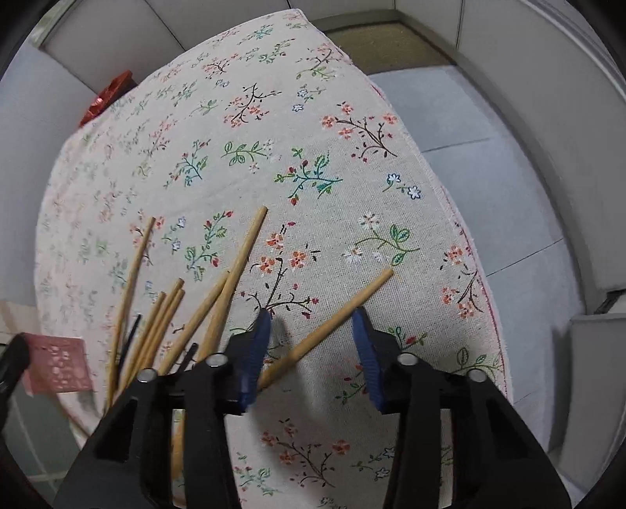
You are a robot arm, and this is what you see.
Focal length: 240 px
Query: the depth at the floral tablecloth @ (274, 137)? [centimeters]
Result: 16.0 centimeters
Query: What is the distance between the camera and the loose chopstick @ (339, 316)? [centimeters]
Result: 12.3 centimeters
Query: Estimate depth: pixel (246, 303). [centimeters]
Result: 13.9 centimeters
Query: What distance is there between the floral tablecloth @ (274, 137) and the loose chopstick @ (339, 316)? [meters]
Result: 0.131 meters
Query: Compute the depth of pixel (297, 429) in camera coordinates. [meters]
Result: 0.115 meters
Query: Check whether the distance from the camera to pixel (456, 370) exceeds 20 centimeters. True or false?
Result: false
